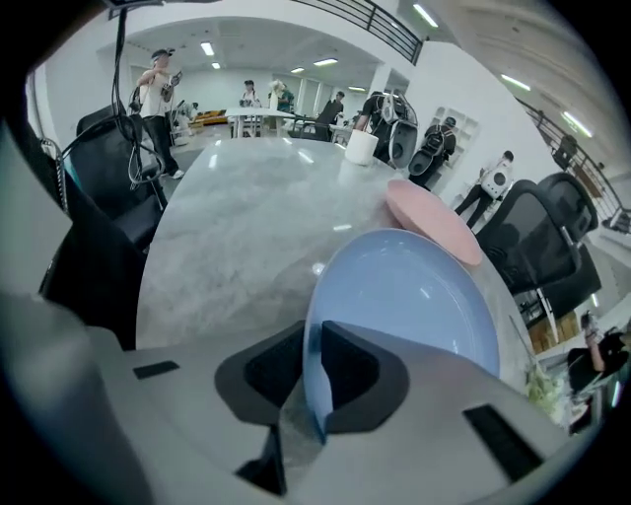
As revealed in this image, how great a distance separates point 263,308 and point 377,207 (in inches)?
10.02

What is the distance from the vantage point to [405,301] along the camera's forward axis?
0.475 ft

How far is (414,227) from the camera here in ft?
0.641

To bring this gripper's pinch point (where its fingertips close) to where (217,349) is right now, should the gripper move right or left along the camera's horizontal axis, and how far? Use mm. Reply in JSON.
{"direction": "left", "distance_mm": 67}

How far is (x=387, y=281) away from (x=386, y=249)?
3.5 centimetres

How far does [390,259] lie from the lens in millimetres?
152

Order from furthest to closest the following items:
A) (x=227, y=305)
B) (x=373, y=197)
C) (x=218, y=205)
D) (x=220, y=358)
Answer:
(x=373, y=197) > (x=218, y=205) > (x=227, y=305) > (x=220, y=358)

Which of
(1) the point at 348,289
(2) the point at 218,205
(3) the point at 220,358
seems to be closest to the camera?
(3) the point at 220,358

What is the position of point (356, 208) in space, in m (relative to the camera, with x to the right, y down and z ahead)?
(0.071, -0.067, 0.244)

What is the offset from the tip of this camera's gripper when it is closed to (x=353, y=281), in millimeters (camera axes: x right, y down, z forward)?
(44, -20, 32)

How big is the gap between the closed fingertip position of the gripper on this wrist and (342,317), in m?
0.040

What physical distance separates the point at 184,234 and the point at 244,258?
86 mm

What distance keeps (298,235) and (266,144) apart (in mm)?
401

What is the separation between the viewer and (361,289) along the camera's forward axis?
0.457 feet

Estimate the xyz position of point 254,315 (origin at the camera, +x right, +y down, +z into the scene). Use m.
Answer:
(-0.050, 0.056, 0.111)

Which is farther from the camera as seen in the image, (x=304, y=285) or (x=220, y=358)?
(x=304, y=285)

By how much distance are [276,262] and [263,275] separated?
0.019m

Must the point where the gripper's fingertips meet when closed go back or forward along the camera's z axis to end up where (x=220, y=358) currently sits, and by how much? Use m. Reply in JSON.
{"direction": "back", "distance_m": 0.022}

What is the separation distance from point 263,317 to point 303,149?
1.566 ft

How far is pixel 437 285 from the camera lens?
0.487 feet

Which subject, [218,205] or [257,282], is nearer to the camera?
[257,282]

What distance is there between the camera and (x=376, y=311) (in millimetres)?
137

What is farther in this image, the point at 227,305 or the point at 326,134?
the point at 326,134

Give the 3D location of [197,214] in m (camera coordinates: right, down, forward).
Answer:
(-0.156, -0.044, 0.165)

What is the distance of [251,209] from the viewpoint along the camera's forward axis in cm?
19.0

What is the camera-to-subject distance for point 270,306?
0.119 metres

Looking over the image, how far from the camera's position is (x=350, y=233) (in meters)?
0.200
